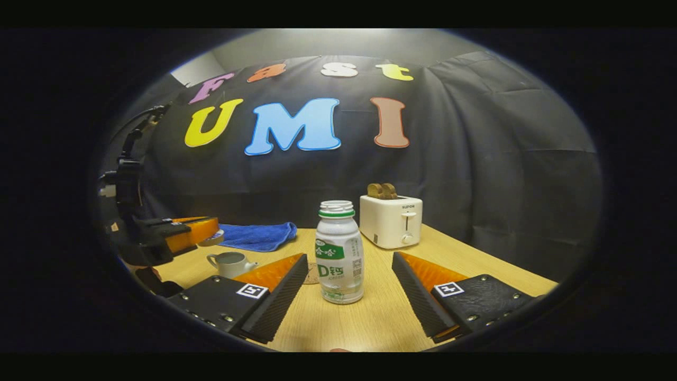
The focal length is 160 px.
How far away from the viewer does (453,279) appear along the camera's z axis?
75mm

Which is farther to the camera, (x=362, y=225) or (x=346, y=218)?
(x=362, y=225)

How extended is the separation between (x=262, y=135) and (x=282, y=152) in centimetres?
12.5

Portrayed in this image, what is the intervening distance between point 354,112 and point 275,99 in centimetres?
33.5

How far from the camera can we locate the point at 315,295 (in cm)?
22.5

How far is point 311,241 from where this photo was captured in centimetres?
47.4

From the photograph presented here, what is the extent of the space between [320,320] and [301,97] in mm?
740

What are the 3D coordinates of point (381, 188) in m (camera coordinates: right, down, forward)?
(0.124, -0.050, 0.453)

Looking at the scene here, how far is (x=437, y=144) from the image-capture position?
1.753 feet

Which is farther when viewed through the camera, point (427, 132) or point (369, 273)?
point (427, 132)

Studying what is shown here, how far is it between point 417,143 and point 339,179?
358 millimetres

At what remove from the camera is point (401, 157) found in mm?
550

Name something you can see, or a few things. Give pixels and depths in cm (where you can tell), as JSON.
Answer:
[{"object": "teapot", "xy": [231, 263]}, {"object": "counter", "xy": [381, 317], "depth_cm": 16.6}, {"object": "water bottle", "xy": [338, 252]}]

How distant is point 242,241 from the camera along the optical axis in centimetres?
40.0

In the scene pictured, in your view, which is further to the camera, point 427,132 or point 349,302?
point 427,132

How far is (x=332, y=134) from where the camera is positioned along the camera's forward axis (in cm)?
51.8

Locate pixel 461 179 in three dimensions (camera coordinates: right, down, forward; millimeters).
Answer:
(558, -124, 548)

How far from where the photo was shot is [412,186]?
0.574 metres
